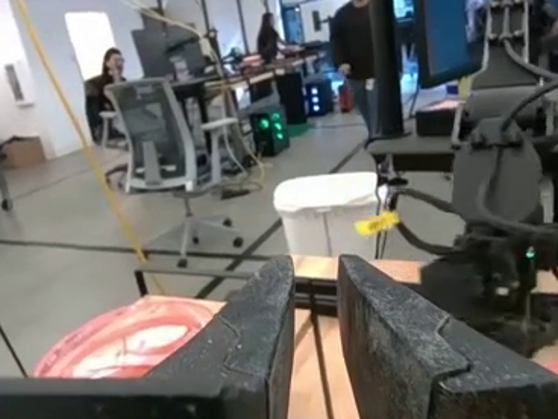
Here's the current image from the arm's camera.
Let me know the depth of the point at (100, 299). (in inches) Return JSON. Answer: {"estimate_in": 102.9}
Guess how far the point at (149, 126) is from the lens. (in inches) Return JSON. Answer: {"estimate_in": 109.3}
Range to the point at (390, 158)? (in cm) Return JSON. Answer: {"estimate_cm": 100.2}
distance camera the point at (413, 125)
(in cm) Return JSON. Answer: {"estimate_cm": 104.0}
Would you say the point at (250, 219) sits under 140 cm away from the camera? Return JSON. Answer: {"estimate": false}
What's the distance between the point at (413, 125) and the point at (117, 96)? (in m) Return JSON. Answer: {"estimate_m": 2.106}
